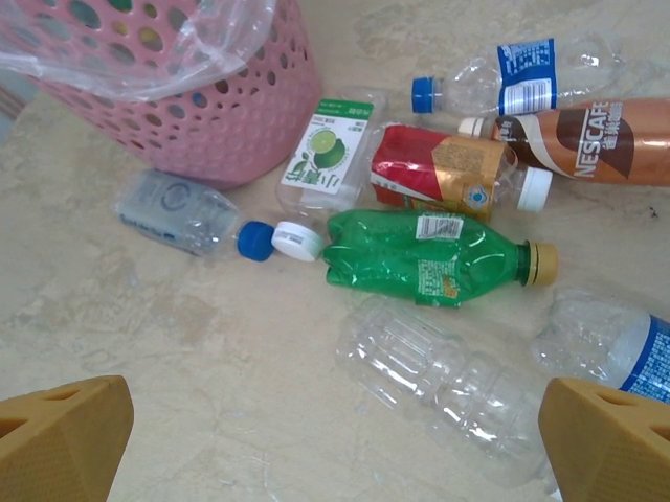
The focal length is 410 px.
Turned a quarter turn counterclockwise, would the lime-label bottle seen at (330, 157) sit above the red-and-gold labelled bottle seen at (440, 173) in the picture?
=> no
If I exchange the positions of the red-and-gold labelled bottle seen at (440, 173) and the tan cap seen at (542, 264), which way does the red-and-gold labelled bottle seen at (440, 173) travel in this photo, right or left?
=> right
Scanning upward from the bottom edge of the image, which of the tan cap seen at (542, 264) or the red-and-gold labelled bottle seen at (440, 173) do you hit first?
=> the tan cap
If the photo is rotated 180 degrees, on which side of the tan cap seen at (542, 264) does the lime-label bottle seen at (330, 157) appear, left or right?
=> right
